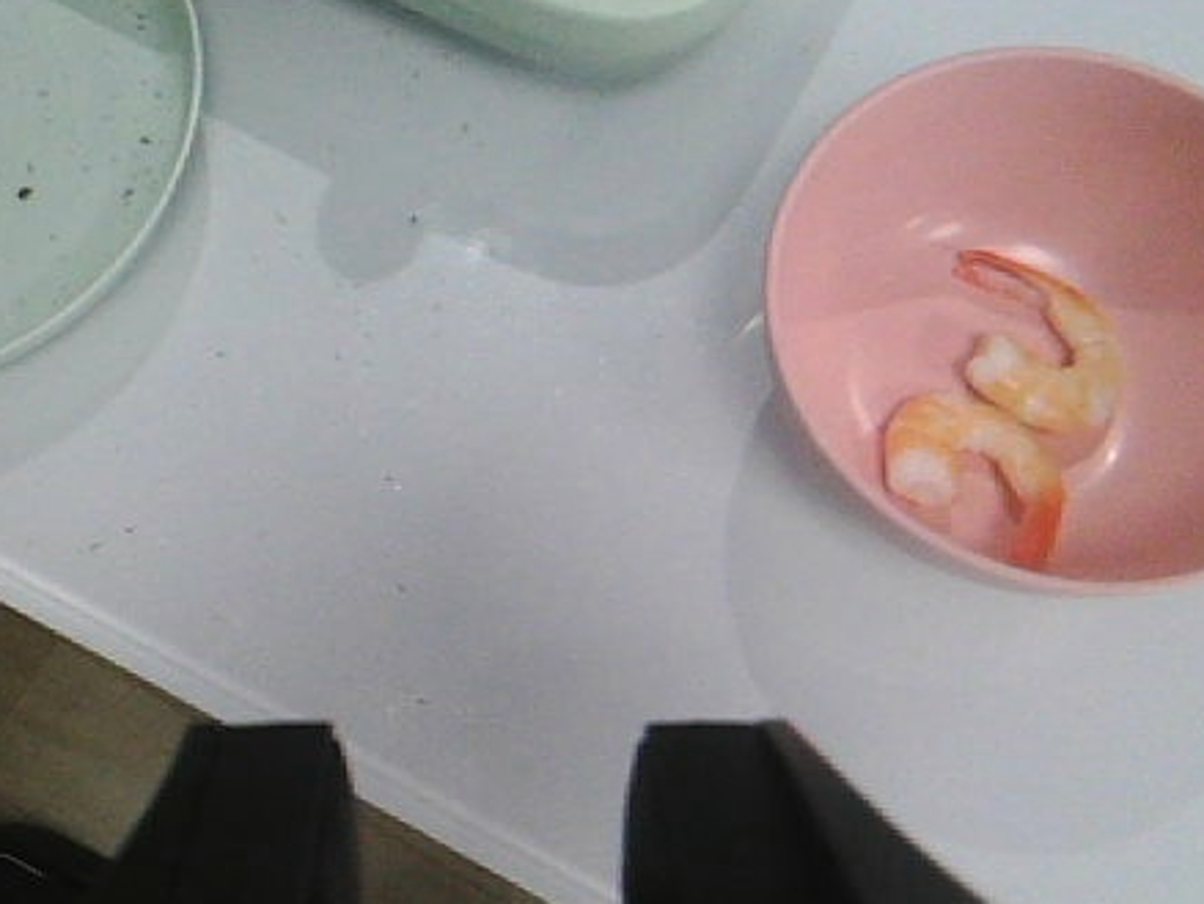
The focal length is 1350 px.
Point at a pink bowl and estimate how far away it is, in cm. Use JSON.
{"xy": [1087, 163], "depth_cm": 34.5}
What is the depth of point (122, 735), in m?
1.128
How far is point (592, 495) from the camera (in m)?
0.358
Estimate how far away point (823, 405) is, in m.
0.349
